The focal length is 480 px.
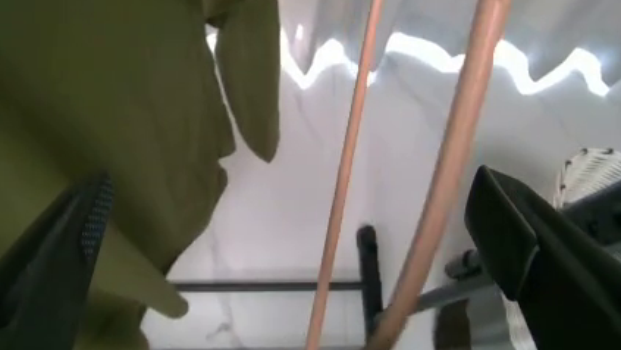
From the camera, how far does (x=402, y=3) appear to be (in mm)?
1052

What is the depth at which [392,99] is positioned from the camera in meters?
1.235

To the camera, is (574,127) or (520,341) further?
(574,127)

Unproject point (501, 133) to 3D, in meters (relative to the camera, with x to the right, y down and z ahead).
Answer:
(0.459, -0.101, 1.232)

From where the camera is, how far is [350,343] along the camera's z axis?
3.297 feet

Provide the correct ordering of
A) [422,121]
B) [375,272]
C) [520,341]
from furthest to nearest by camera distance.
[422,121], [375,272], [520,341]

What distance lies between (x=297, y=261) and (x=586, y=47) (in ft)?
2.909

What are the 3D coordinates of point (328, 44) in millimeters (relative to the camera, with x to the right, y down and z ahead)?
(39, -324, 1220)

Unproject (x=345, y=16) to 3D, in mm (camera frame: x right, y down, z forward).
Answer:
(75, -360, 1123)

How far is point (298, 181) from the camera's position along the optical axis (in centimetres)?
112.6

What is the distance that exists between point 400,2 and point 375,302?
2.064 feet

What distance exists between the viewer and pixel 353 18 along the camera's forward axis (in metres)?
1.120

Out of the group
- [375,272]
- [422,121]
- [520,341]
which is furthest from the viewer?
[422,121]

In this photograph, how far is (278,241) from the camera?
1.065m

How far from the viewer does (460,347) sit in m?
0.908

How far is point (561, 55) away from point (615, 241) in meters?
1.047

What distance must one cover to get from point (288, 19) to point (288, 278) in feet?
1.953

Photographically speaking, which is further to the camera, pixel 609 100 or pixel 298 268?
pixel 609 100

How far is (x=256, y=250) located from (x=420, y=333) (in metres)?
0.392

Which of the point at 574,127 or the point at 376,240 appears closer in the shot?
the point at 376,240

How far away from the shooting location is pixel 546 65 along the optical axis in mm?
1283

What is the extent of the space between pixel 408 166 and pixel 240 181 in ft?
1.314

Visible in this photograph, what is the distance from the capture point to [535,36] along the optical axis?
4.026 feet
